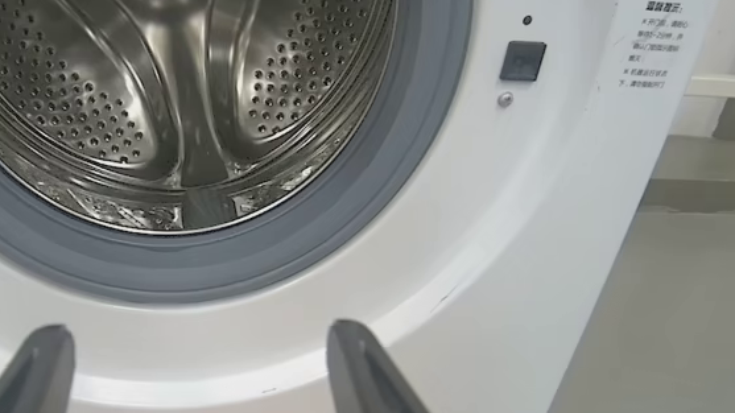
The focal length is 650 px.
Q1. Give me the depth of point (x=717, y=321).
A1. 119.4 centimetres.

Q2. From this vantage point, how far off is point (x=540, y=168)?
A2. 45.6 centimetres.

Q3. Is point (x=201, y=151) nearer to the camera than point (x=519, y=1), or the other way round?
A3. Point (x=519, y=1).

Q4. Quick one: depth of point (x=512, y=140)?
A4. 45.1 centimetres.

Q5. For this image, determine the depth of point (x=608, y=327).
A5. 111.7 centimetres.

